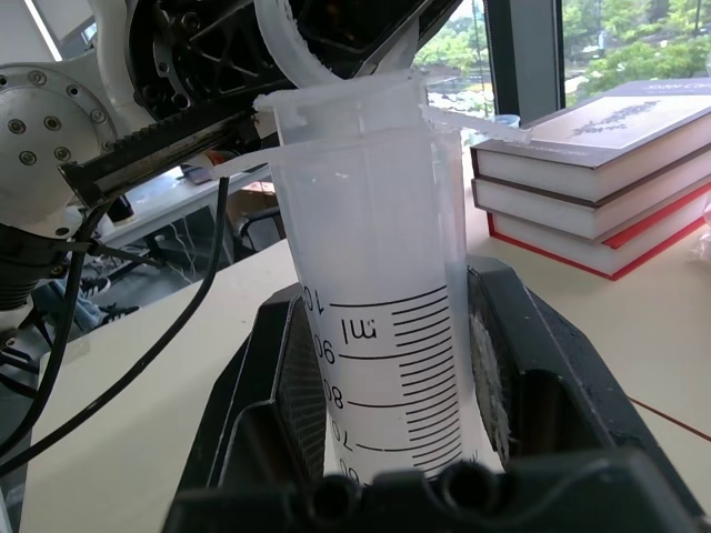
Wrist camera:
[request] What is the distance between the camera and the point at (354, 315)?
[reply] Around 8.1 cm.
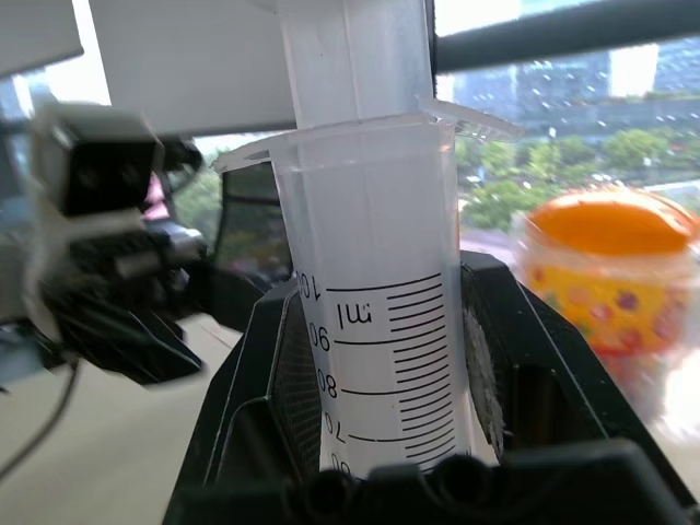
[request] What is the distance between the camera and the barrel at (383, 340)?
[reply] Around 8.2 cm.
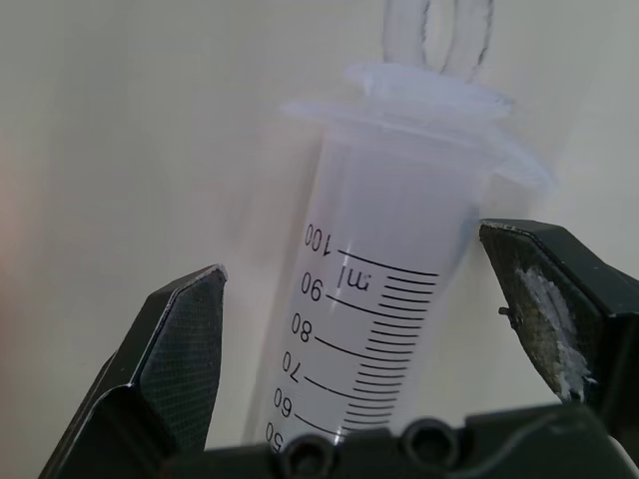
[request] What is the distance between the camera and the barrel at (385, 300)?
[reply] Around 8.9 cm.
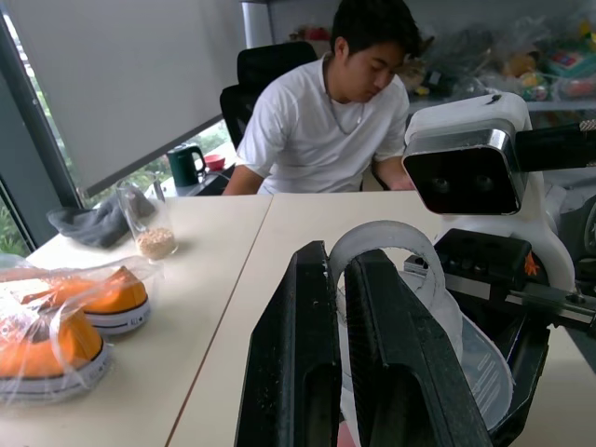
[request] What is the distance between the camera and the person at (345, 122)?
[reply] Around 98.7 cm.
